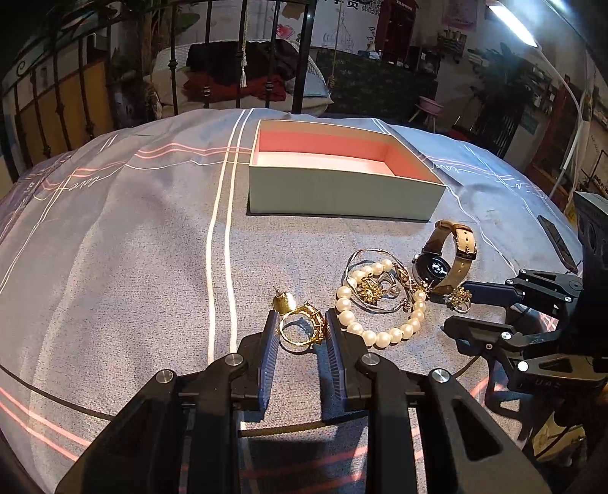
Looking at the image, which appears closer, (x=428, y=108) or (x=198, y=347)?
(x=198, y=347)

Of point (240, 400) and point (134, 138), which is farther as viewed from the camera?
point (134, 138)

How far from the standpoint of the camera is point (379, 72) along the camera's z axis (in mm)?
1878

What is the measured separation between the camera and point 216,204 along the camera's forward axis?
0.669 ft

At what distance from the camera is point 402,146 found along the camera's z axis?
10.76 inches

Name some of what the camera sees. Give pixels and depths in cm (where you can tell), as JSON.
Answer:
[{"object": "tan strap", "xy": [460, 269], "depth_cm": 13.8}, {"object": "black iron bed rail", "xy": [240, 66], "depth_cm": 56.2}, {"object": "grey bedspread", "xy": [133, 247], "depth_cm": 15.4}, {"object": "pearl bracelet", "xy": [374, 304]}, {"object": "dark phone", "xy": [556, 243]}, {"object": "gold earring", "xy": [301, 323], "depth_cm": 13.4}]

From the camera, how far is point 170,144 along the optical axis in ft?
0.873

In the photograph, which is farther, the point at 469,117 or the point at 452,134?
the point at 469,117

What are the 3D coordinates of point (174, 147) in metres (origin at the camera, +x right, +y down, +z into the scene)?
(-0.181, -0.152, 0.264)

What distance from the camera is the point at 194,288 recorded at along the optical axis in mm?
141

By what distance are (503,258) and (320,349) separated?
0.243m

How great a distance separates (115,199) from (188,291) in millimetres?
167

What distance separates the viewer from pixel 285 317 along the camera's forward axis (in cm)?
13.4

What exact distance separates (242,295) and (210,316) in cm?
2.5

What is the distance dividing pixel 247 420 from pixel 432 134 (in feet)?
2.311

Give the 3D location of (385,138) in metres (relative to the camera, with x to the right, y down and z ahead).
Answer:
(0.122, -0.175, 0.300)

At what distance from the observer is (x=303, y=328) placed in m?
0.132

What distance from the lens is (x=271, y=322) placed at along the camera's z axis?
107 millimetres
